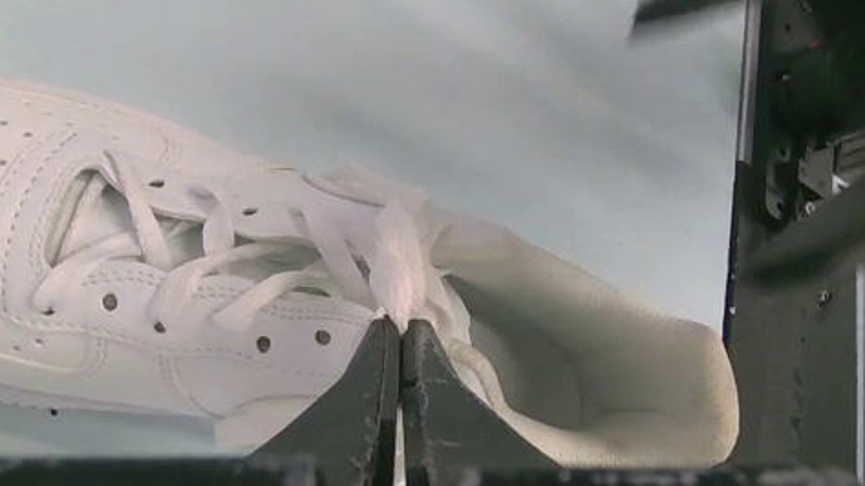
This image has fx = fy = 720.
1. How far would the fingers have to move in a straight line to touch the shoe at (39, 247)? Round it.
Distance from the fingertips to the shoe at (39, 247): 0.09 m.
